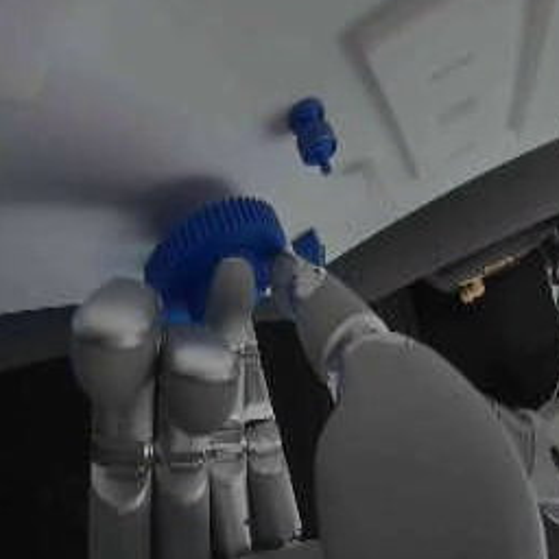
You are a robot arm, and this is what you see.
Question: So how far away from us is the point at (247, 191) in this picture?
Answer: 13.3 centimetres

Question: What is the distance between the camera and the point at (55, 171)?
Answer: 7.6 centimetres

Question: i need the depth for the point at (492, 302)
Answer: 231.7 centimetres

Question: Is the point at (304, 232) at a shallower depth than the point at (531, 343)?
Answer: yep

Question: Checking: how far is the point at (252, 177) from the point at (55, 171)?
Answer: 7.5 centimetres

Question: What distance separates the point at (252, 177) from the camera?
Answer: 12.6 centimetres

